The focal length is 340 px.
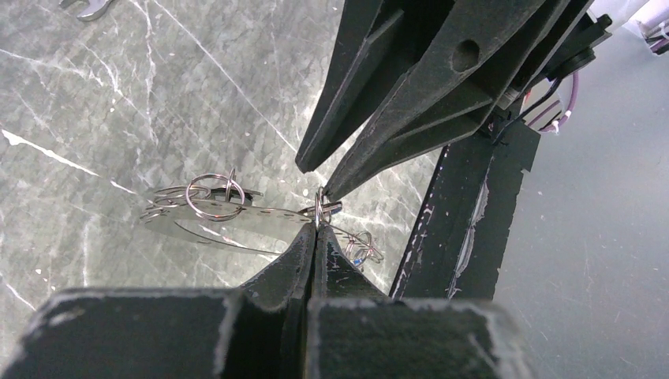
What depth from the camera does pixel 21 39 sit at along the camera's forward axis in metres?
0.363

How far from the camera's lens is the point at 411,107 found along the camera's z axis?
0.117 meters

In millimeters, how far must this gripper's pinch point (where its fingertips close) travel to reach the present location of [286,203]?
236

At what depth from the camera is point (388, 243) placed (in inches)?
15.59

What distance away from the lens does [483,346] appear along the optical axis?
0.031 m

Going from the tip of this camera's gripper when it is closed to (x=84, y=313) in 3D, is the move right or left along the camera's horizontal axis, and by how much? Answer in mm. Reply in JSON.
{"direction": "left", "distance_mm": 18}

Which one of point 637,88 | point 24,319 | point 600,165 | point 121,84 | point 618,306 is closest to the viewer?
point 24,319

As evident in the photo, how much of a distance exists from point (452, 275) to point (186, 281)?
29.3cm

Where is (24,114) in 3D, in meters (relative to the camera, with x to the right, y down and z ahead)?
(-0.315, -0.078, 0.344)

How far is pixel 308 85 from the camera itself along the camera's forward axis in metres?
0.426

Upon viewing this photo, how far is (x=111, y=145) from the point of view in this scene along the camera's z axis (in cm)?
35.5

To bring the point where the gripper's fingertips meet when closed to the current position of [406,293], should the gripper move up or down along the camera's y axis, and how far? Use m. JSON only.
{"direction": "down", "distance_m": 0.097}

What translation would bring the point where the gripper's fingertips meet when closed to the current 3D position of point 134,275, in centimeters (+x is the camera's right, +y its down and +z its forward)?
(-18.7, 6.4, 17.9)

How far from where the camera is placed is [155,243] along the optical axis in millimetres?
340

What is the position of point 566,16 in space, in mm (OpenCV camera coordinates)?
(78, -59, 113)

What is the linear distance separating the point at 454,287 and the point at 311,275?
0.346 meters

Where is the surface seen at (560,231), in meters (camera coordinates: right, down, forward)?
(0.303, 0.053, 0.451)

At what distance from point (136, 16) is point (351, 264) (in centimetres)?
44.6

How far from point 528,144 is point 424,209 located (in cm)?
19.3

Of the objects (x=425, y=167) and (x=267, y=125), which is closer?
(x=267, y=125)

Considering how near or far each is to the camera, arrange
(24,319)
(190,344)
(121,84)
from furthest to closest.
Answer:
(121,84) → (24,319) → (190,344)

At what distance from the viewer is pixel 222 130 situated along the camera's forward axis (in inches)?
15.19

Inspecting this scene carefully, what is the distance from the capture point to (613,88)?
1.803 feet

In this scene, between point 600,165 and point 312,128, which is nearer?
point 312,128

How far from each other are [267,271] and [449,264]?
35.2 cm

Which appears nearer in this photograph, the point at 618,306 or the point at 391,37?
the point at 391,37

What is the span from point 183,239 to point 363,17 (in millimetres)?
301
